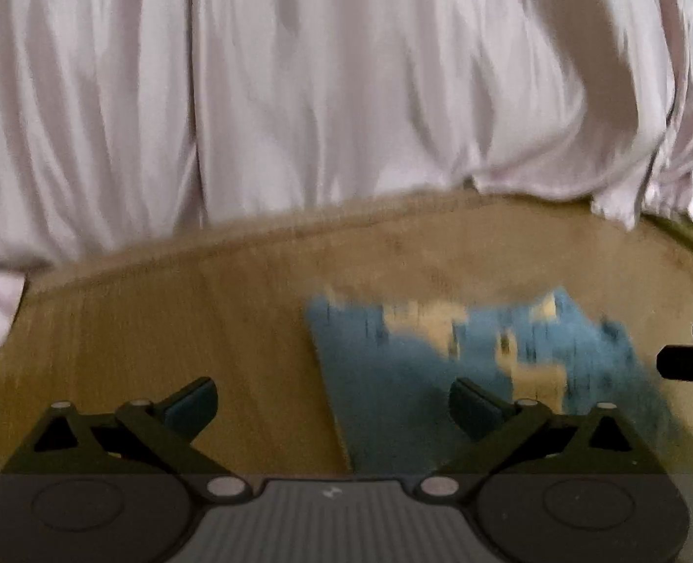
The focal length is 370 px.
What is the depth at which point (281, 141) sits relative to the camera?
37.3cm

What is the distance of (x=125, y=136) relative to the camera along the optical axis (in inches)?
11.58

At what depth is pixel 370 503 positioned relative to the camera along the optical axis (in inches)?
2.05

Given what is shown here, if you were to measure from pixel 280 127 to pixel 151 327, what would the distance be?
248 mm

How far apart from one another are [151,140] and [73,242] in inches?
5.52

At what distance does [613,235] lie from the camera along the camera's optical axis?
0.451 metres

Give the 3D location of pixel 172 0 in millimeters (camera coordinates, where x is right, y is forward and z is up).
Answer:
(-169, 242, 279)

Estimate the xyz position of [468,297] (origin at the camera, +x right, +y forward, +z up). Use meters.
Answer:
(0.107, 0.303, -0.014)

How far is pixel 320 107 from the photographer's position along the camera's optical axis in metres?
0.370

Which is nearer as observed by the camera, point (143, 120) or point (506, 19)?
point (143, 120)

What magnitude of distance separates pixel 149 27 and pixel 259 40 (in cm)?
11.6

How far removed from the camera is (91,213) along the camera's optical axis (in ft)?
1.006

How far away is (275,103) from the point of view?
13.55 inches

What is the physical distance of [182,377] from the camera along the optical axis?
0.693 feet

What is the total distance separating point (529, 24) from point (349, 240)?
0.425m

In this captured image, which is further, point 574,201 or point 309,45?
point 574,201

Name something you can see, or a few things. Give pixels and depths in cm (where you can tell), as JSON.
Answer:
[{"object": "pants", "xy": [476, 374]}, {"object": "woven mat", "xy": [182, 325], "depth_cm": 25.1}]

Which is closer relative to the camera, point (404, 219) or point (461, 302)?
point (461, 302)
